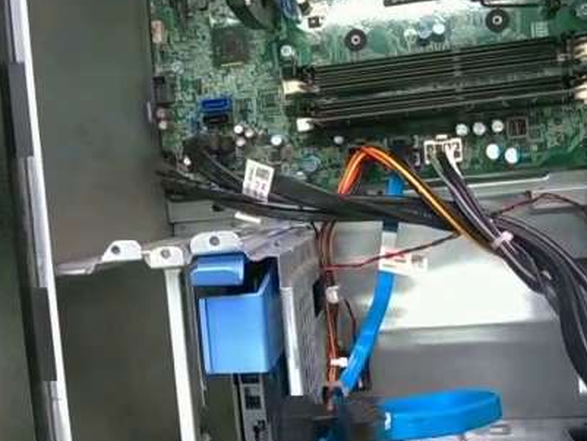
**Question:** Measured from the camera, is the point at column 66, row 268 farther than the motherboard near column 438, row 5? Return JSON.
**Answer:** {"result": false}

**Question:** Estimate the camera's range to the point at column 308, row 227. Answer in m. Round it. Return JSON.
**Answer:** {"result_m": 0.28}

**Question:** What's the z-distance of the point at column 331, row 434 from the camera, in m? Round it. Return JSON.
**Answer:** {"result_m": 0.16}

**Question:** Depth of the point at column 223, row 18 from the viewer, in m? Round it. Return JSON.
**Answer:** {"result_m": 0.33}

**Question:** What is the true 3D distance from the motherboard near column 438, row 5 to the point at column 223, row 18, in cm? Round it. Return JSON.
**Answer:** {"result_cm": 12}

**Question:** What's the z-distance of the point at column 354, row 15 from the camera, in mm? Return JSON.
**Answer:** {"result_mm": 317}

